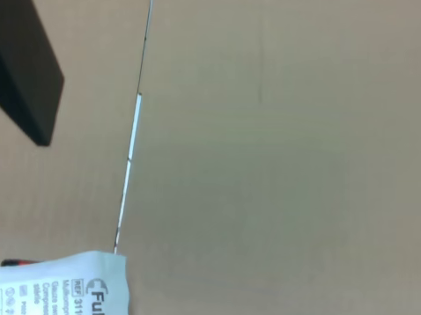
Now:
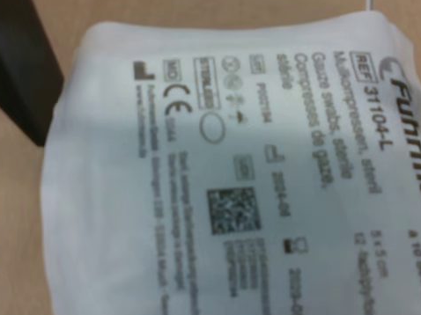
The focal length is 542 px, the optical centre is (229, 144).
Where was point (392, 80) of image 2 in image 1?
[92, 292]
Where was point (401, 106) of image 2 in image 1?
[94, 306]
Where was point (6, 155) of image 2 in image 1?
out of view
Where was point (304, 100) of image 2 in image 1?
[43, 309]
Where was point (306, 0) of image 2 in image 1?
[84, 217]
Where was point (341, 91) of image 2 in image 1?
[62, 303]
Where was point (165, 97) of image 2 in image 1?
out of view
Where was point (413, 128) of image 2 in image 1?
out of view
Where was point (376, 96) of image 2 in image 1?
[80, 304]
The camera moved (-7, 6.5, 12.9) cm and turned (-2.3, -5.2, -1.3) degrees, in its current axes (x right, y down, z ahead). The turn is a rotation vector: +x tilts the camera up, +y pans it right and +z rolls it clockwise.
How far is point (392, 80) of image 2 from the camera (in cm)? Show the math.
Same point in image 1: (92, 292)
Lens distortion: small
With the camera's turn undone = (92, 292) rotated by (2.3, 5.2, 1.3) degrees = (141, 264)
Disparity in x = 141 - 392 = -251 px
Pixels from centre = 141 - 229 = -88 px
Depth = (focal length * move right - pixels from centre * move ahead) / disparity = (542 * (-7) - (-88) * 12.9) / (-251) = (-3794 - (-1135.2)) / (-251) = -2658.8 / (-251) = 10.6 cm
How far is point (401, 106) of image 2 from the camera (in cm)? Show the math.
Same point in image 1: (94, 306)
Lens distortion: small
With the camera's turn undone = (94, 306) rotated by (2.3, 5.2, 1.3) degrees = (143, 277)
Disparity in x = 143 - 401 = -258 px
Pixels from centre = 143 - 229 = -86 px
Depth = (focal length * move right - pixels from centre * move ahead) / disparity = (542 * (-7) - (-86) * 12.9) / (-258) = (-3794 - (-1109.4)) / (-258) = -2684.6 / (-258) = 10.4 cm
